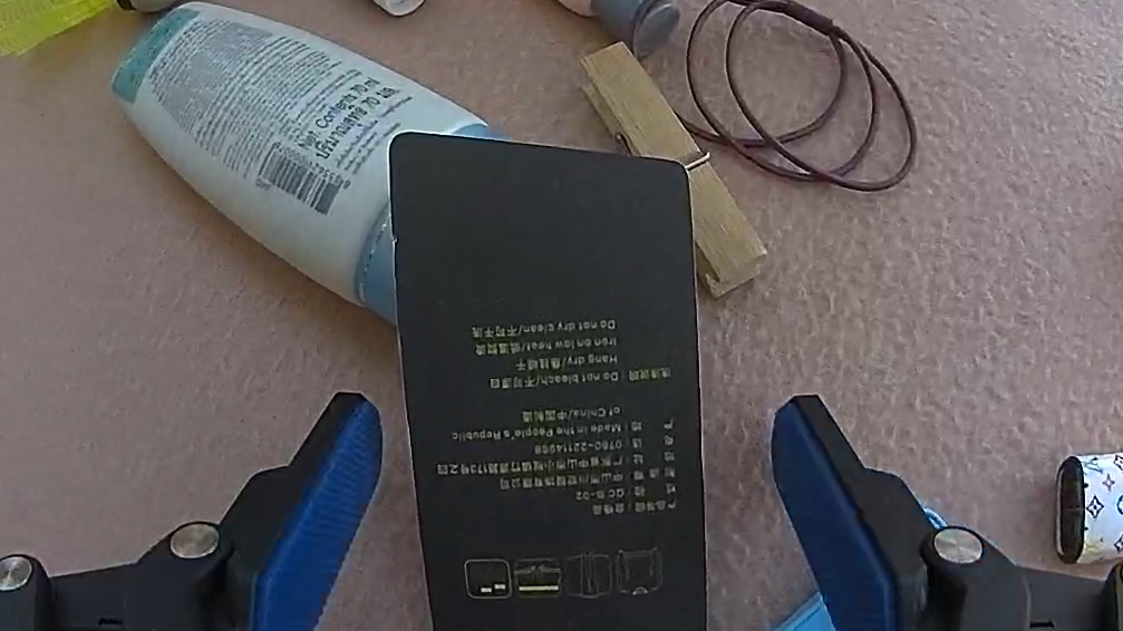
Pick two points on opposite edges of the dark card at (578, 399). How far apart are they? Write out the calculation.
Actual size ≈ 4.9 cm
Endpoints: (406, 406), (698, 395)
Size in pixels = √((698 − 406)² + (406 − 395)²) = 292 px
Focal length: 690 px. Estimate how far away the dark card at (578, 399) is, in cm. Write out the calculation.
Depth = focal length × actual size ÷ size in pixels = 690 × 4.9 ÷ 292 = 11.6 cm
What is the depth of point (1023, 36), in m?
0.160
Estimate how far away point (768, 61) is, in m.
0.161
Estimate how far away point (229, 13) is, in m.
0.159
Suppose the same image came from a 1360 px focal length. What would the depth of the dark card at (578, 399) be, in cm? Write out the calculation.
Depth = focal length × actual size ÷ size in pixels = 1360 × 4.9 ÷ 292 = 22.8 cm
